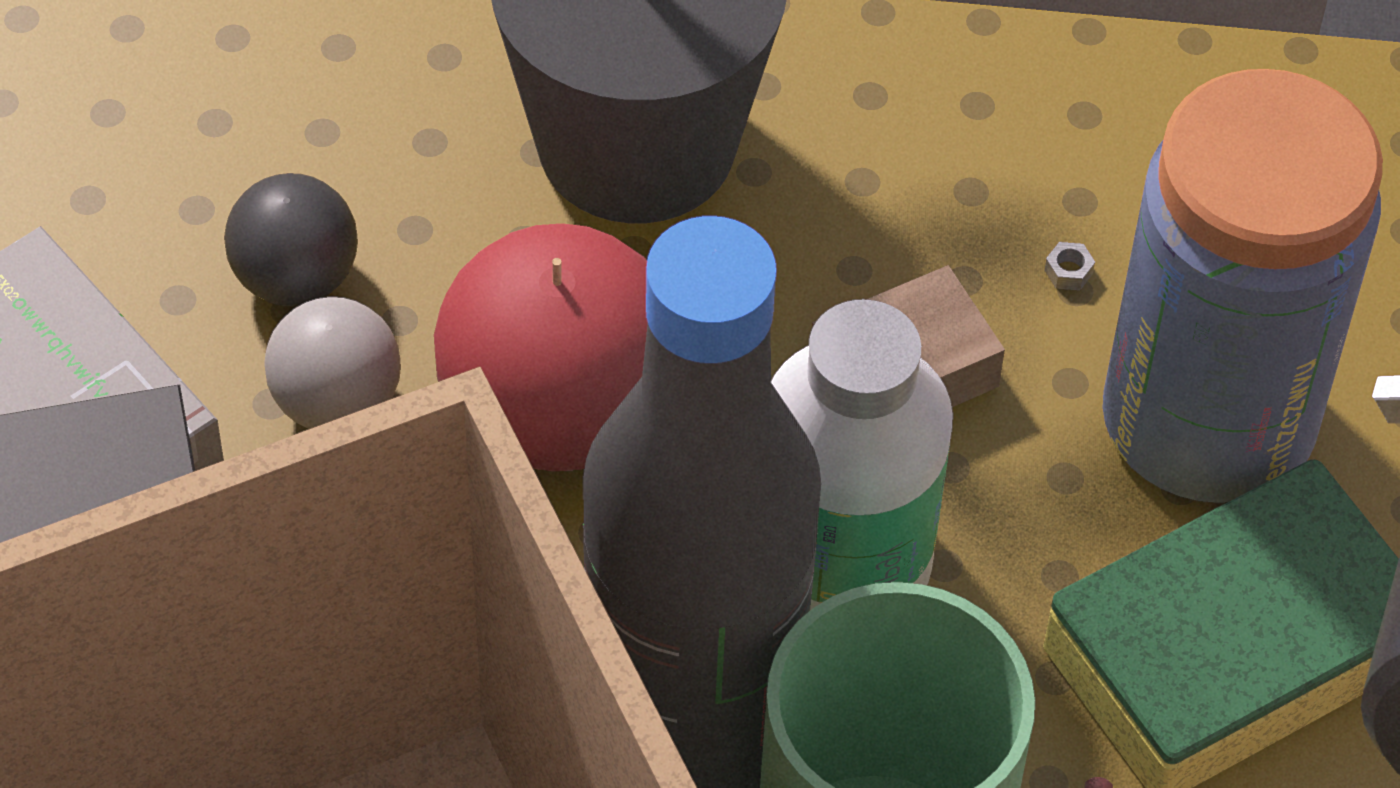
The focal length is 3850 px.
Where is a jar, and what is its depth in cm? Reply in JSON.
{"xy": [1242, 282], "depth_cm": 103.5}
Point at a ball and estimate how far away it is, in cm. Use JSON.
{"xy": [290, 239], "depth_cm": 113.2}
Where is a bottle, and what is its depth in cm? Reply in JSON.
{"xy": [705, 501], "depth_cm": 93.8}
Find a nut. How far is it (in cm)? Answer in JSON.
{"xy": [1070, 255], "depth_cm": 117.6}
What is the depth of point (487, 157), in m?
1.195
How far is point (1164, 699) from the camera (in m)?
1.062
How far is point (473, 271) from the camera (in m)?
1.102
